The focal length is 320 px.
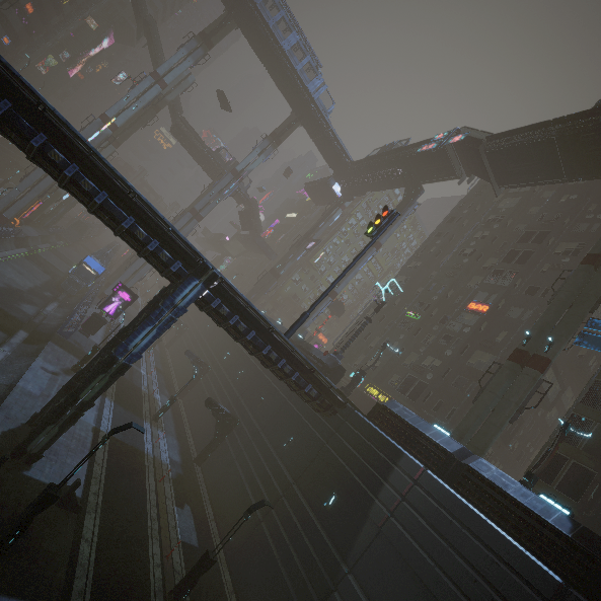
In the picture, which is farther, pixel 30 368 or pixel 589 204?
pixel 589 204

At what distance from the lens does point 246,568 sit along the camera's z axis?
18.1m

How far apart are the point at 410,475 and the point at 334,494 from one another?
4.61 m

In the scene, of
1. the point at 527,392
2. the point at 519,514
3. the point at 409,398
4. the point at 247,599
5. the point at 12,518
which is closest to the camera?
the point at 12,518

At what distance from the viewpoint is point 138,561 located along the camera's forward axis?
47.1ft

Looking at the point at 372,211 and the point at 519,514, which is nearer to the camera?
the point at 519,514

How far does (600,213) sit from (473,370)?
21.4 meters

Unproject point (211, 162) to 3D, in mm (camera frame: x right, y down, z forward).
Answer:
(-16665, -25609, 60887)

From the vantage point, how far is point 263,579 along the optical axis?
1713 centimetres

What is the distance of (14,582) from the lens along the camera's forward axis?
10.1 meters

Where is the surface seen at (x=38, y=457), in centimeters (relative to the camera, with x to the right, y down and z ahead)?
(-1177, 706, 1420)

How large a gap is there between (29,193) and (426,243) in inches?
2060

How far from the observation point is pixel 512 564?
1174 cm

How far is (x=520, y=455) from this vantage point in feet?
114

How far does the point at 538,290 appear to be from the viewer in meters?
32.0

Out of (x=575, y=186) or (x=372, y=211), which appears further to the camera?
(x=372, y=211)

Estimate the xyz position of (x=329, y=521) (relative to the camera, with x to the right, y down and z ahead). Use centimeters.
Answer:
(157, 1186, 1711)

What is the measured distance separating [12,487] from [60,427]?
2.57 m

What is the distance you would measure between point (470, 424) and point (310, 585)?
12.8 metres

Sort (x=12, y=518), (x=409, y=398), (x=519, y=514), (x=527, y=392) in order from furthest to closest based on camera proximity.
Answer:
(x=409, y=398), (x=527, y=392), (x=519, y=514), (x=12, y=518)

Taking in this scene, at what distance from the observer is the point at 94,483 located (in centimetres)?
1626

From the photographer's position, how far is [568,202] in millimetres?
35475

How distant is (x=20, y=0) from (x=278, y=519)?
78.0 meters
